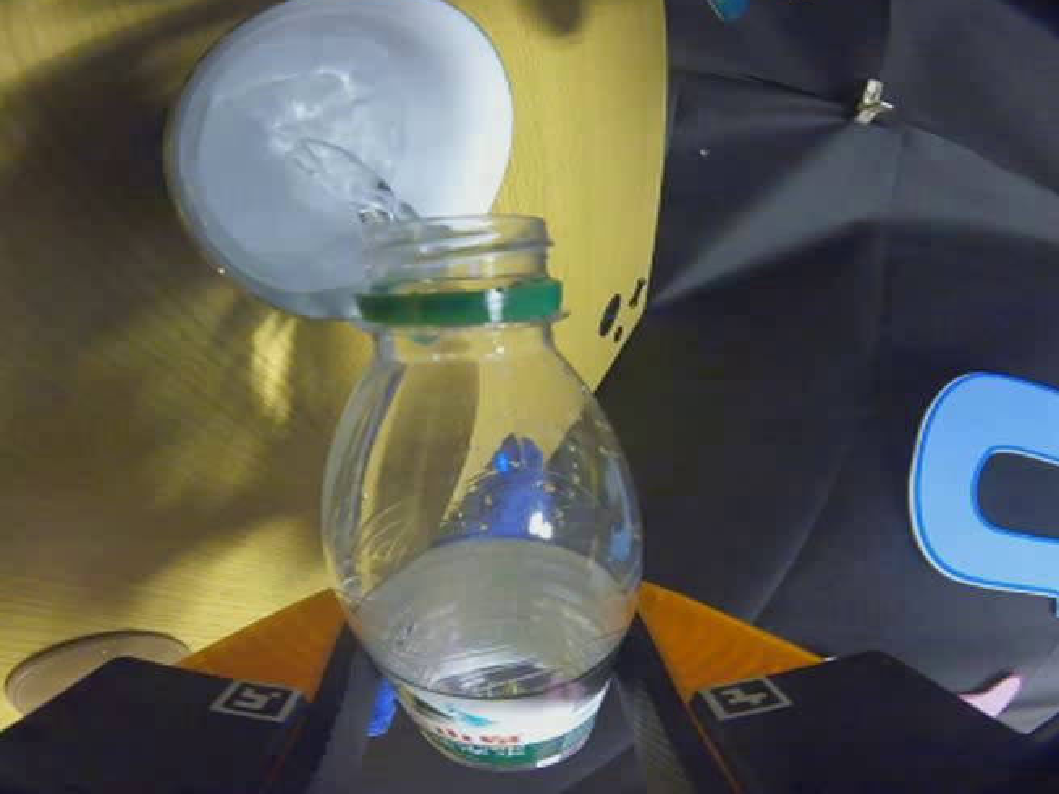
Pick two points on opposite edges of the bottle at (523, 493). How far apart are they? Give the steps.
Actual span ~ 6.0 cm
Edge pixels: (322, 493), (632, 493)
Apparent span = 632 - 322 = 310 px
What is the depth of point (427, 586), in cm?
8.9
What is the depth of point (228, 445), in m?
0.147
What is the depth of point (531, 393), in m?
0.087
